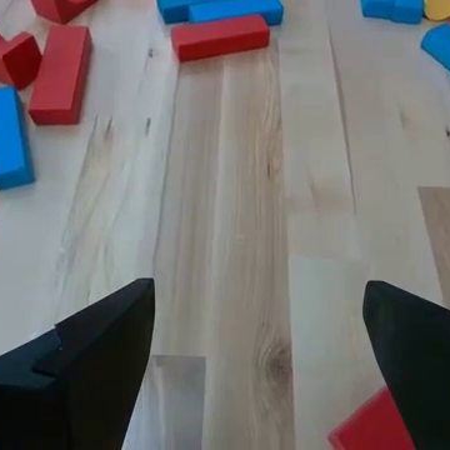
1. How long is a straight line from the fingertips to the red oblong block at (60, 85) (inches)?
About 9.5 inches
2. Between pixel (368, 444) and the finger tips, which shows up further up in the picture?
The finger tips
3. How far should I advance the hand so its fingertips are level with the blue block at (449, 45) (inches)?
About 10.0 inches
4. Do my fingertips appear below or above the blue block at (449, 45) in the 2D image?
Below
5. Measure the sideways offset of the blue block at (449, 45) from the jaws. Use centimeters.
Right: 16.7 centimeters
